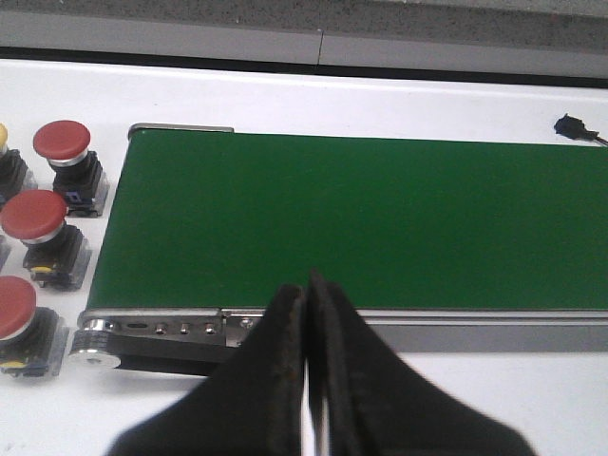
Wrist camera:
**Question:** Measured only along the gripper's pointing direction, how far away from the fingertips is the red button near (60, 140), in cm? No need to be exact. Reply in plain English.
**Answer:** The forward distance from the fingertips along the gripper's pointing direction to the red button near (60, 140) is 24 centimetres.

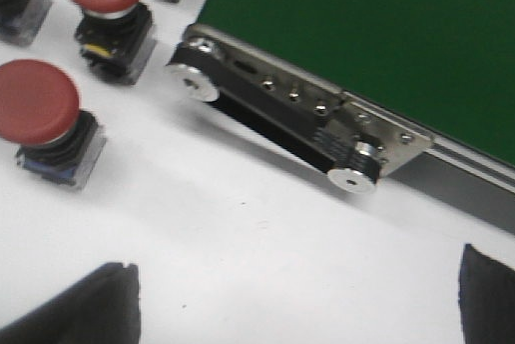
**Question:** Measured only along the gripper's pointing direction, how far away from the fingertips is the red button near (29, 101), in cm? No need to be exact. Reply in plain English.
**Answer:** The forward distance from the fingertips along the gripper's pointing direction to the red button near (29, 101) is 11 centimetres.

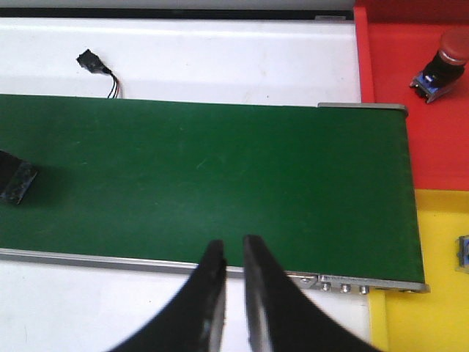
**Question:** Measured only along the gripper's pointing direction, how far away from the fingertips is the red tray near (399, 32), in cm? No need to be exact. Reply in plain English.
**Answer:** The forward distance from the fingertips along the gripper's pointing direction to the red tray near (399, 32) is 36 centimetres.

